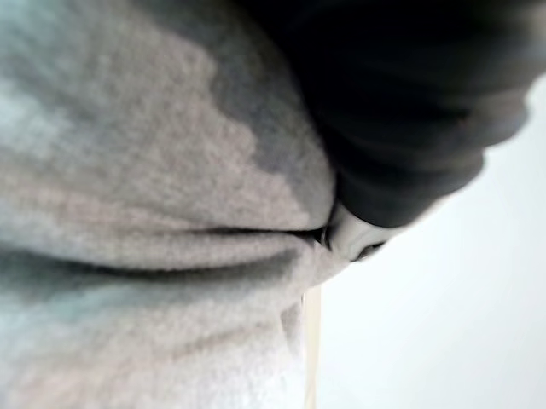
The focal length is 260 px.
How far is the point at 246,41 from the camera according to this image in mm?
60

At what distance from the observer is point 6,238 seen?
0.06 metres

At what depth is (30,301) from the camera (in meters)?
0.06

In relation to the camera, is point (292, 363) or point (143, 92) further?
point (292, 363)

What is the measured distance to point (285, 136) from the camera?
2.70 inches

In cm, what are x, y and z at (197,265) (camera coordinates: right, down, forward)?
(-2.3, 1.5, 7.2)

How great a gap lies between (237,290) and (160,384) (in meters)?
0.03

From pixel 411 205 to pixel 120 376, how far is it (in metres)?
0.09

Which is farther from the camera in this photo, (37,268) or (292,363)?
(292,363)

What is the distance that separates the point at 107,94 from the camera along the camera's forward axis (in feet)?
0.17

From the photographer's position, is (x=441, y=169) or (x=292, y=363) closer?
(x=441, y=169)

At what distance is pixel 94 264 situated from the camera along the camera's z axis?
63 millimetres

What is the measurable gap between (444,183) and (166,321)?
0.08 m

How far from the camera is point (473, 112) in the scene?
0.06 m

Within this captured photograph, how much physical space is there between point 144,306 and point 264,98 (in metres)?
0.06

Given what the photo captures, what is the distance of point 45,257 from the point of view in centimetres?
6.1

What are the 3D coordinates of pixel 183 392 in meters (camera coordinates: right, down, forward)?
(-0.026, 0.049, 0.070)
